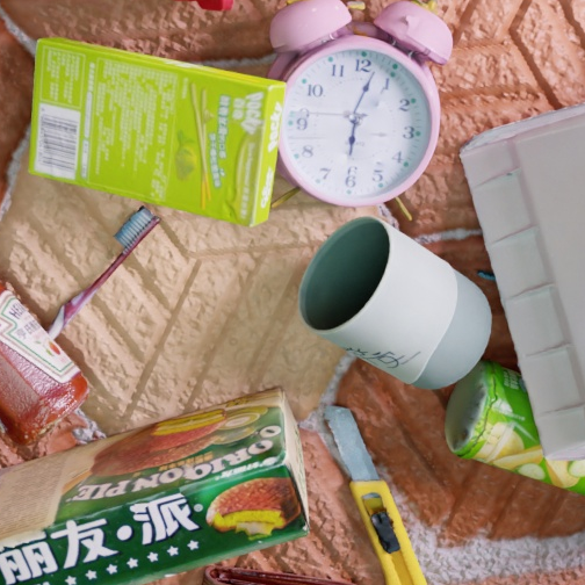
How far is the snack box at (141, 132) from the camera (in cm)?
64.3
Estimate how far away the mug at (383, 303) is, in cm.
69.8
